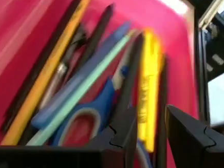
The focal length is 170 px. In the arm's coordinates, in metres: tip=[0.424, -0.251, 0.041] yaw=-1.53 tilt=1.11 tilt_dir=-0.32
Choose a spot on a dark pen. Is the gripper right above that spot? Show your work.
Dark pen: pixel (95, 32)
Where the gripper would land: (112, 132)
Offset right in the image: about -0.034 m
Offset up in the image: about 0.096 m
Image right, in the arm's axes = (cos(yaw), sin(yaw)) = (cos(-1.53), sin(-1.53)) = (0.041, -0.999)
Image up, in the arm's axes = (-sin(yaw), cos(yaw)) = (0.999, 0.041)
Move = offset right * image right + offset up * image up = -0.034 * (0.041, -0.999) + 0.096 * (0.999, 0.041) = (0.095, 0.038) m
Goal = tip + move = (0.424, -0.251) + (0.095, 0.038) = (0.519, -0.213) m
Distance to move = sqrt(0.095^2 + 0.038^2) = 0.102 m
Lined up (within 0.02 m)? 0.102 >= 0.02, so no
